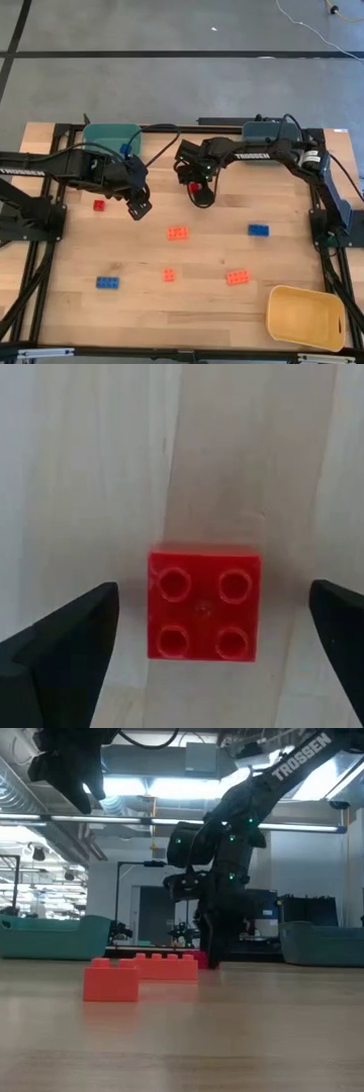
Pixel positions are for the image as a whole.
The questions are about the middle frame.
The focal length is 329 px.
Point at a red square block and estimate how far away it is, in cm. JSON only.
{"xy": [204, 604], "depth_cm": 9.1}
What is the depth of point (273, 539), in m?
0.108
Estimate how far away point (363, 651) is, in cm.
8.0
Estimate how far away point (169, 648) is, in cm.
9.3
